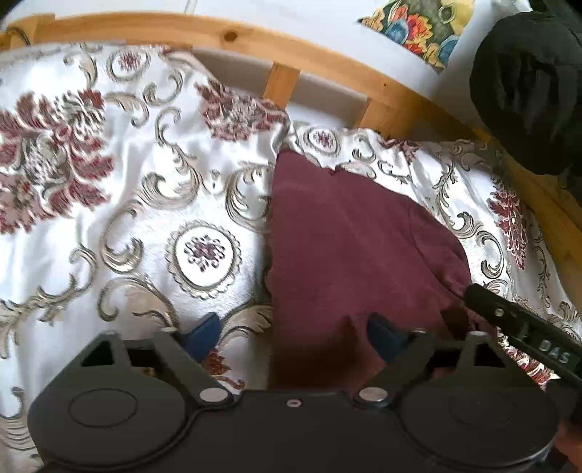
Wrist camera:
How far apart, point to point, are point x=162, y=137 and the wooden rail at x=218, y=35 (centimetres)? 20.1
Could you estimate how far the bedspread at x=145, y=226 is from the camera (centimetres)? 21.3
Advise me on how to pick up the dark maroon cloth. Pinch a fold and lift gently.
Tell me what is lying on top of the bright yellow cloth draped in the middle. The cloth draped in the middle is dark maroon, not yellow, and nothing is lying on top of it.
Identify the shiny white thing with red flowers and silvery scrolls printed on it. It is a satiny patterned bedspread or similar cloth.
